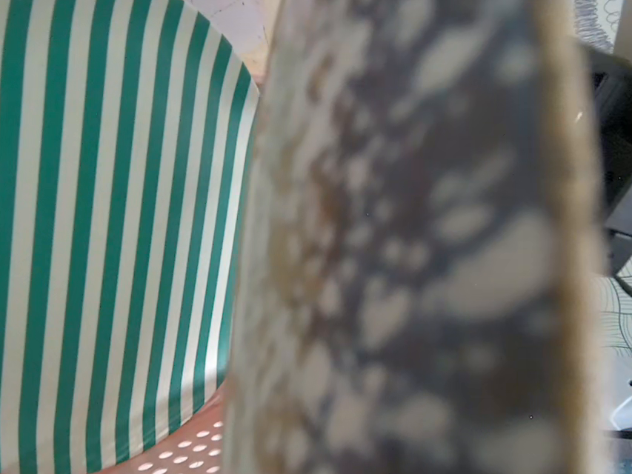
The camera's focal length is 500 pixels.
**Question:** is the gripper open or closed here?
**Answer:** can't tell from this view

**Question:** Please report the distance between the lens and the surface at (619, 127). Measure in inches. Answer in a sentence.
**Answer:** From where the picture was taken, the surface at (619, 127) is about 8.6 inches away.

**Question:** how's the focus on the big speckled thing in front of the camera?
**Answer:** It's blurry, while the striped surface on the left is a lot sharper.

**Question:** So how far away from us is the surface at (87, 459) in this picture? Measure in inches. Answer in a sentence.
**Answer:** From the lens, the surface at (87, 459) is about 10.3 inches away.

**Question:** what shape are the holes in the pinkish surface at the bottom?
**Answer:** small, rounded ovals

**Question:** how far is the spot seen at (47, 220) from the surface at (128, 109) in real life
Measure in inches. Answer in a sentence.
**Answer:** The actual distance between the surface at (128, 109) and the spot seen at (47, 220) is close to 2.6 inches.

